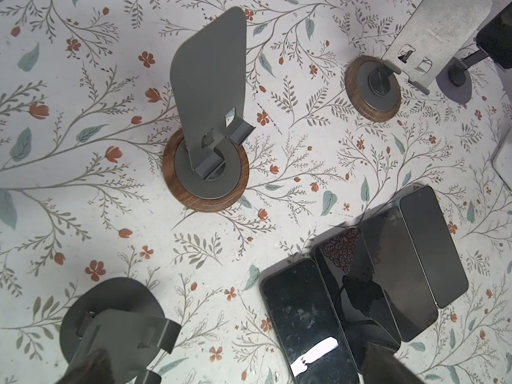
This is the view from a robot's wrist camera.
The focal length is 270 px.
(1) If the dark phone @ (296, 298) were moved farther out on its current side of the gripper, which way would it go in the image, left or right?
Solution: Right.
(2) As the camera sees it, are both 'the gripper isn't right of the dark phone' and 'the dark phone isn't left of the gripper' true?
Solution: Yes.
